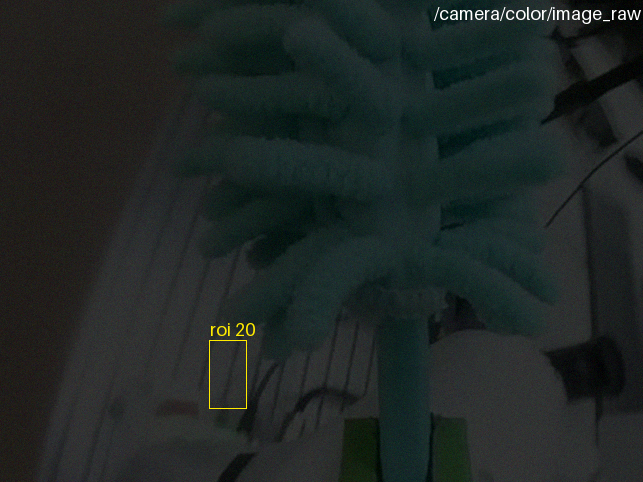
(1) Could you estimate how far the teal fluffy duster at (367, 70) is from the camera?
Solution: 102 millimeters
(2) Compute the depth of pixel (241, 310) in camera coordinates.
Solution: 117 millimeters
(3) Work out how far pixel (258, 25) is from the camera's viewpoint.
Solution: 106 millimeters
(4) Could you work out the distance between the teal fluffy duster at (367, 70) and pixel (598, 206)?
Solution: 1087 millimeters
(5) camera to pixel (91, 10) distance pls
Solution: 568 millimeters
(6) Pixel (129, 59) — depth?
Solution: 579 millimeters
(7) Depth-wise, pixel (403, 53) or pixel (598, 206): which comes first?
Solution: pixel (403, 53)
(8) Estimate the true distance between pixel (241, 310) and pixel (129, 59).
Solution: 518 millimeters
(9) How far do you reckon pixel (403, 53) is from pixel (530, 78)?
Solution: 21 millimeters
